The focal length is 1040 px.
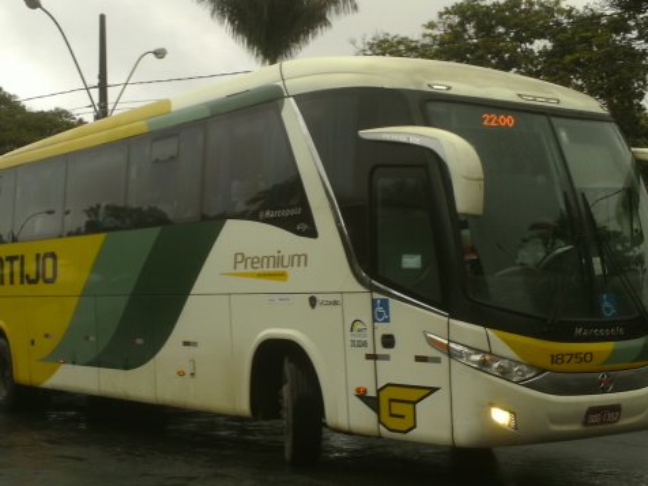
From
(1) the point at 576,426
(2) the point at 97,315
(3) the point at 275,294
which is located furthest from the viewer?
(2) the point at 97,315

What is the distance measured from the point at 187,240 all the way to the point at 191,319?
758mm

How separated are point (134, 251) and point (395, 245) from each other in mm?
3936

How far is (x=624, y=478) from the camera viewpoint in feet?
27.1

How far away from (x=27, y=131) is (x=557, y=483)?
3432 centimetres

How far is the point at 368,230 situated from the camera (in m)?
7.88

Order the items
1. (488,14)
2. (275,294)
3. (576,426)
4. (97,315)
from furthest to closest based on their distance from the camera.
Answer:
1. (488,14)
2. (97,315)
3. (275,294)
4. (576,426)

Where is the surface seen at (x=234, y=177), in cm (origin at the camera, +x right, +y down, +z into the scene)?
(-80, -59, 935)

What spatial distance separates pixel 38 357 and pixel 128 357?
7.53ft

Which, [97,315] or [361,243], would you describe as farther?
[97,315]

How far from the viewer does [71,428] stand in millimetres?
11890

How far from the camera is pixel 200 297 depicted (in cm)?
972

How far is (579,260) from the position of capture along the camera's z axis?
24.8 ft

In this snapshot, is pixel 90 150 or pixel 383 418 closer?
pixel 383 418

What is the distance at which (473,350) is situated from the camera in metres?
7.21

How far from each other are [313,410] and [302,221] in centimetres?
155

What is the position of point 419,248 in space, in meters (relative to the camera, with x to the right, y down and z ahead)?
(0.70, 0.04, 7.57)

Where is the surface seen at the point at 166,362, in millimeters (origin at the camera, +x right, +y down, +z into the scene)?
(-1558, 1187, 10270)

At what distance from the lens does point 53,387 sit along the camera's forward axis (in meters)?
12.5

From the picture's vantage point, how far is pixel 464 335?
7230 mm

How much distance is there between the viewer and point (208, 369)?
9.59m

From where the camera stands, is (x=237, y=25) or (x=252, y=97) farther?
(x=237, y=25)

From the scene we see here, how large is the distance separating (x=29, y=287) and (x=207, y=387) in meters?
4.28
